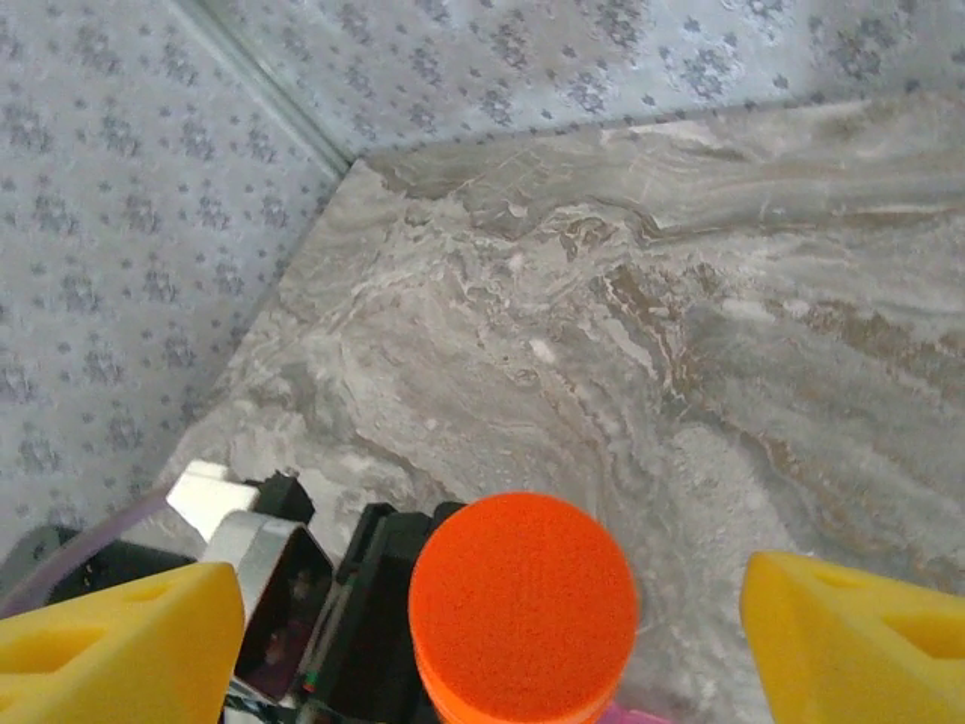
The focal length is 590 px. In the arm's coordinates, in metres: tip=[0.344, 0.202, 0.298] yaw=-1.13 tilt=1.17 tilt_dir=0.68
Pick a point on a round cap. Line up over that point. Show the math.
Round cap: at (520, 595)
Spot straight below the gripper: (578, 633)
Offset right in the image ≈ -0.010 m
Offset up in the image ≈ 0.008 m
Image right, in the arm's axes = (cos(yaw), sin(yaw)) = (cos(-1.13), sin(-1.13)) = (0.427, -0.904)
Image up, in the arm's axes = (-sin(yaw), cos(yaw)) = (0.904, 0.427)
Move = offset right × image right + offset up × image up = -0.010 × (0.427, -0.904) + 0.008 × (0.904, 0.427) = (0.003, 0.012) m
New position = tip + move = (0.344, 0.202) + (0.003, 0.012) = (0.347, 0.214) m
Length of the move = √(0.003² + 0.012²) = 0.012 m
Already lined up (within 0.02 m)? 0.012 < 0.02, so yes
